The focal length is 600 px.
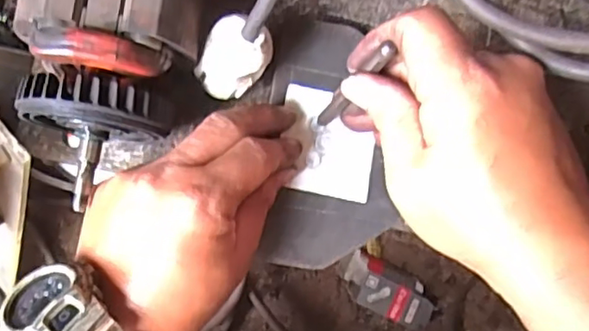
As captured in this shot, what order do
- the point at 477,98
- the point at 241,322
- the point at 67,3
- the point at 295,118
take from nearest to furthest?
the point at 477,98, the point at 67,3, the point at 295,118, the point at 241,322

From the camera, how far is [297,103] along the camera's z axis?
0.35m

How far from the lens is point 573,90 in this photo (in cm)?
33.2

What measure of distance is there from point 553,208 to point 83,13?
22.0 centimetres

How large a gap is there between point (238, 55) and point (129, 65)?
0.192ft

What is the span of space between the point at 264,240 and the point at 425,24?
0.479 feet

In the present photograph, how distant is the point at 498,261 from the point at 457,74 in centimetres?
7.8

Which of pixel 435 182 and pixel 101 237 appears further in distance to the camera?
pixel 101 237

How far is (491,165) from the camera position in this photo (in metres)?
0.24

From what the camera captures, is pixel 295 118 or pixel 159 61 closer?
pixel 159 61

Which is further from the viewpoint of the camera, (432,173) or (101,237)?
(101,237)

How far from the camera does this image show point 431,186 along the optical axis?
259mm

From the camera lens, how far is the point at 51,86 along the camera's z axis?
306 mm

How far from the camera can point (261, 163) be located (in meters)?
0.30

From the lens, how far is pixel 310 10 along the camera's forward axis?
0.37 metres

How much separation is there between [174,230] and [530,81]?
0.539ft

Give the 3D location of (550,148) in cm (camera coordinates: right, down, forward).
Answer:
(10.1, -0.7, 25.2)

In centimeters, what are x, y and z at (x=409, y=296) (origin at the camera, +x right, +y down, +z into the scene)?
(11.9, 13.8, 65.2)

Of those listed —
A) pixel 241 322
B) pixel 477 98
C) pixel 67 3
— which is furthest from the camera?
pixel 241 322

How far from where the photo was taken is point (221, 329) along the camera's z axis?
62.6cm

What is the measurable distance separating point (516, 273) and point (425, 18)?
0.11m

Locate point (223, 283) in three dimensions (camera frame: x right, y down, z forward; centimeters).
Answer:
(-3.4, 5.6, 28.5)

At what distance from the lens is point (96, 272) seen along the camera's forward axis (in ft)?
0.93
